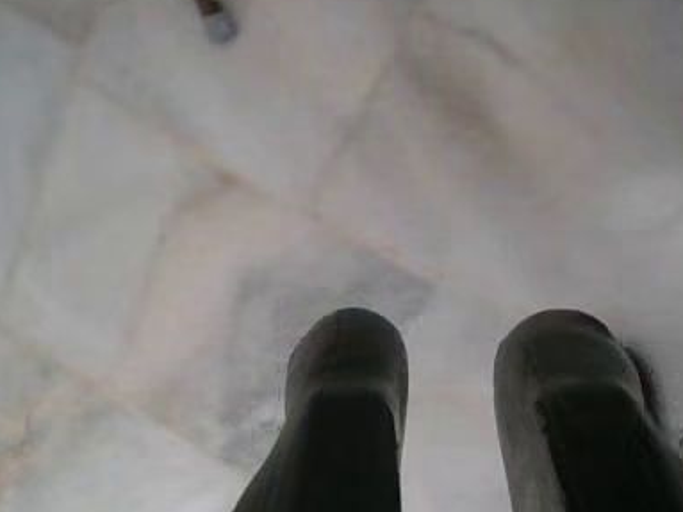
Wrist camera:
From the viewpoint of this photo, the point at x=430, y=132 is 61.2 cm away.
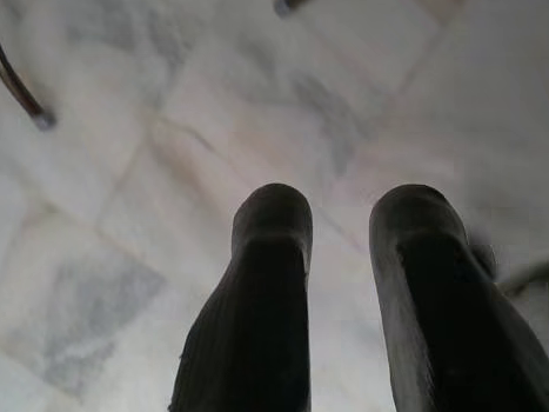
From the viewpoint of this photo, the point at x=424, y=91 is 59.6 cm away.
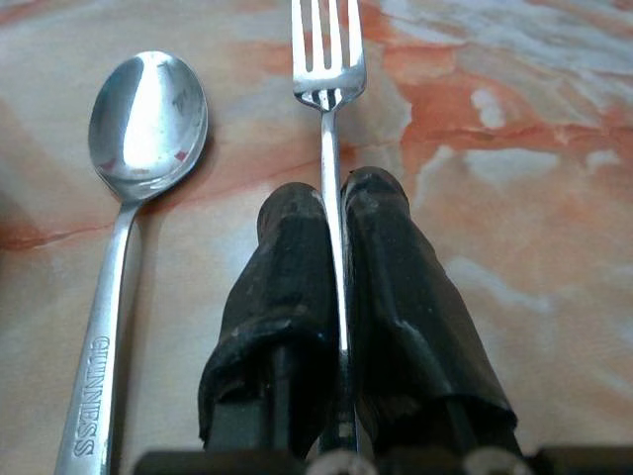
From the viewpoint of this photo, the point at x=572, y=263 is 11.9 cm away.
